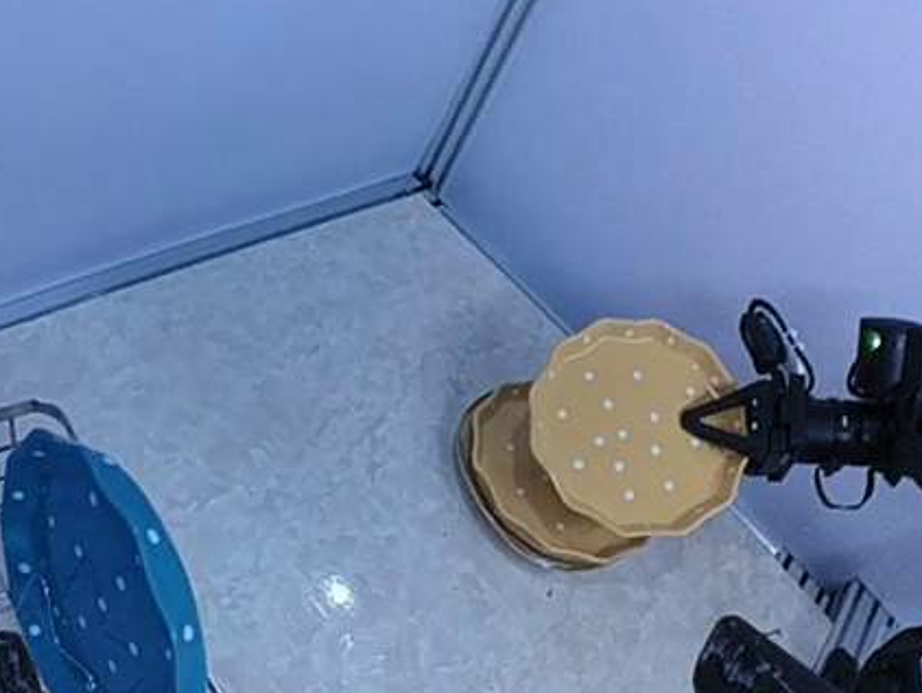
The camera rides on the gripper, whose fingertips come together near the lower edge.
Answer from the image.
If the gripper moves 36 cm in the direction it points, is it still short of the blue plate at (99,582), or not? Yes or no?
No.
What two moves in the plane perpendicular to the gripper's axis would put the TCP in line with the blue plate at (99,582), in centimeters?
13.6 to the left; 21.5 down
